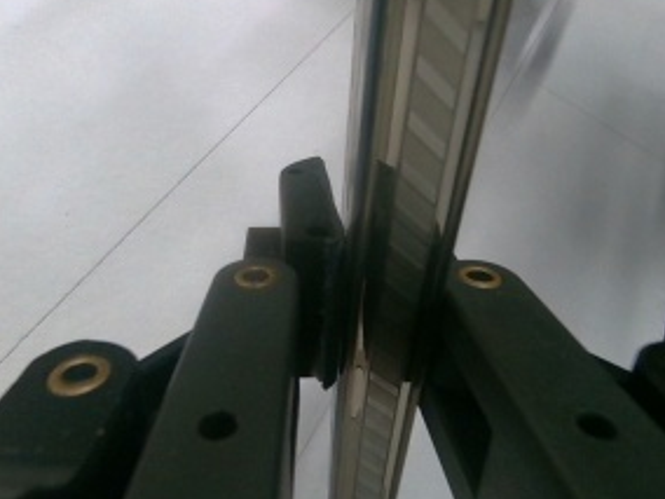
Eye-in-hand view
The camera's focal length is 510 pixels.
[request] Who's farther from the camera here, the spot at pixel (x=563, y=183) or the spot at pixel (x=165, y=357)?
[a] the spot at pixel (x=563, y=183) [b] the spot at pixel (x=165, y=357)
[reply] a
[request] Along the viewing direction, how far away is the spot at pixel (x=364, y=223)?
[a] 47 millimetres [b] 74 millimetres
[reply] b
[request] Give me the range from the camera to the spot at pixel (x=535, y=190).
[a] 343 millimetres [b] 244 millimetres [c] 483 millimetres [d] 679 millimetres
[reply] b
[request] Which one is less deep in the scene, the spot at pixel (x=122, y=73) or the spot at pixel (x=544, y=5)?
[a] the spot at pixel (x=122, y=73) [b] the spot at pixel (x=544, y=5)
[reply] a
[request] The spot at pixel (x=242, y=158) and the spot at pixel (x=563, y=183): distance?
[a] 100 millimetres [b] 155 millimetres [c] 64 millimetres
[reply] b
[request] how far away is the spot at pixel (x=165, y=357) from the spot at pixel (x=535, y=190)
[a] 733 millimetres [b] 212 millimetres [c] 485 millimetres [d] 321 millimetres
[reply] b
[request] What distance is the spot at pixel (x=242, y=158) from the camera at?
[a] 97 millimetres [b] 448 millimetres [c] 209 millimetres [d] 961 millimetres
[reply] c
